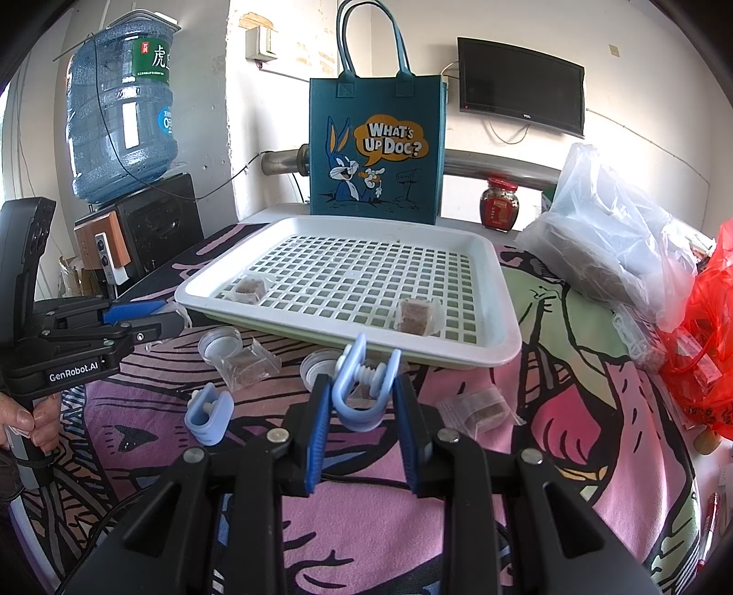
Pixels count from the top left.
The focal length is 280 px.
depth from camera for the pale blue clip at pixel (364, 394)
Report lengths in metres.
0.120
